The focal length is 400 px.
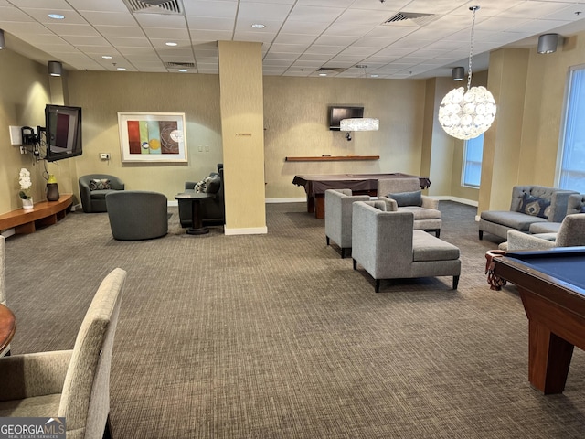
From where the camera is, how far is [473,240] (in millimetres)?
6316

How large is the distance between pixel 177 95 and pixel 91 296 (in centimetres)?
666

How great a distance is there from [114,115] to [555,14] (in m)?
8.65

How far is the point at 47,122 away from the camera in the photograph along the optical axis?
6879 millimetres

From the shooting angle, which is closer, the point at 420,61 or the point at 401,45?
the point at 401,45

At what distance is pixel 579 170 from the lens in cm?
653

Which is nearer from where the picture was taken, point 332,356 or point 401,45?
point 332,356

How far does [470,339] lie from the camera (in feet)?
10.3

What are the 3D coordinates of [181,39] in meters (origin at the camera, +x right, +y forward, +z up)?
(-1.70, 6.14, 2.75)

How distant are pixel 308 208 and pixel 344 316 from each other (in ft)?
17.3

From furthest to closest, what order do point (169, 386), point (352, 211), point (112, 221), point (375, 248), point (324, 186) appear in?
1. point (324, 186)
2. point (112, 221)
3. point (352, 211)
4. point (375, 248)
5. point (169, 386)

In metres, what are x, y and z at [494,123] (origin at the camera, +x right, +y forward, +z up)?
(3.71, 7.35, 1.77)

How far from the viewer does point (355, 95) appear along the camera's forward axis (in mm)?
10336

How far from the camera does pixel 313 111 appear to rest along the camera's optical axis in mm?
10203

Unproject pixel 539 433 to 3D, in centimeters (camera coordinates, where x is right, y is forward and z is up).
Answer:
(131, 212, -113)

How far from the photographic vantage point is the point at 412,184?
719cm

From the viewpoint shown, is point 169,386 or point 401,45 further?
point 401,45

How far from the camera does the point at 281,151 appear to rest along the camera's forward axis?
10203 millimetres

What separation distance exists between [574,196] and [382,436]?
4.76 meters

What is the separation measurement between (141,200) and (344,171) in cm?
583

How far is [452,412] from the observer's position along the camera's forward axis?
231 centimetres

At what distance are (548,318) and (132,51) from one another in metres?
7.21

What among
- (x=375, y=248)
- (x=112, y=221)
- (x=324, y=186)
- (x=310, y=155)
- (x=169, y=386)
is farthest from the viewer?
(x=310, y=155)
